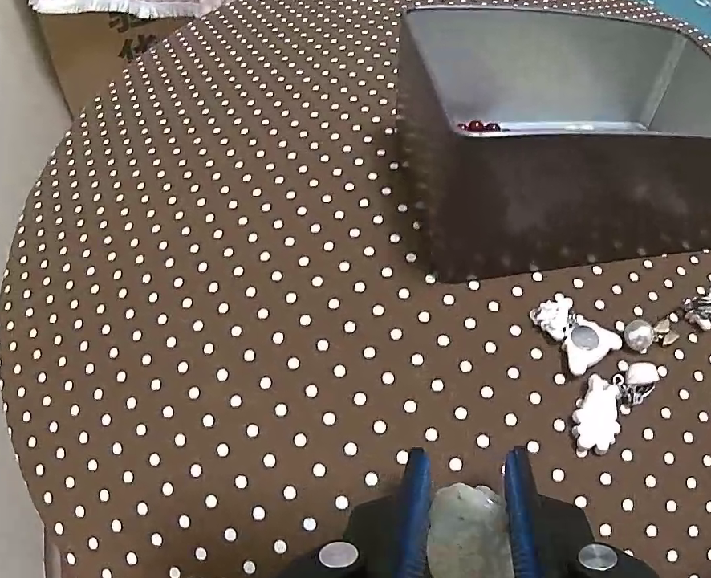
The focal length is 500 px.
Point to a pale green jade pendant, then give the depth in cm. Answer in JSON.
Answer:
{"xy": [473, 551], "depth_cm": 11.4}

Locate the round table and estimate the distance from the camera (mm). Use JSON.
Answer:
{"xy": [188, 298], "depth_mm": 190}

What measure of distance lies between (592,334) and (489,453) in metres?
0.06

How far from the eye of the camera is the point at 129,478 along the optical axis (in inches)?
5.93

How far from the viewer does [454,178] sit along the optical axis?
143mm

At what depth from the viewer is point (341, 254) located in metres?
0.20

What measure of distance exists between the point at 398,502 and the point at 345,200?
143mm

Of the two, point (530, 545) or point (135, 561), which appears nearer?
point (530, 545)

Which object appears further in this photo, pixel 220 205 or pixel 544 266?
pixel 220 205

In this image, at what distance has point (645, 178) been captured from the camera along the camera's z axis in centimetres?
14.6

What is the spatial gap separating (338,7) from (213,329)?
282 mm

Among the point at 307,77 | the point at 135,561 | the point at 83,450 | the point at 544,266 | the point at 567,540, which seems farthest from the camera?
the point at 307,77

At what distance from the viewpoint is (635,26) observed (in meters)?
0.19

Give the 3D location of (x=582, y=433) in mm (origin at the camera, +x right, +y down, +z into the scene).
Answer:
(71, 46, 140)

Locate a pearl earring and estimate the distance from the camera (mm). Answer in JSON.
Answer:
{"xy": [639, 337], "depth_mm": 157}

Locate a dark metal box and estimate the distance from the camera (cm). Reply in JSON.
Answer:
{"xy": [582, 154], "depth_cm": 13.6}

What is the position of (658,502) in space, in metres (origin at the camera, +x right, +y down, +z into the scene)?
(0.096, 0.070, 0.128)

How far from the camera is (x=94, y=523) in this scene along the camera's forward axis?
140 mm

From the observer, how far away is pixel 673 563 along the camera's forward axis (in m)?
0.12

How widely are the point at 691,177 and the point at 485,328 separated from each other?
96mm

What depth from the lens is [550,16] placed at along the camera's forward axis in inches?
7.29
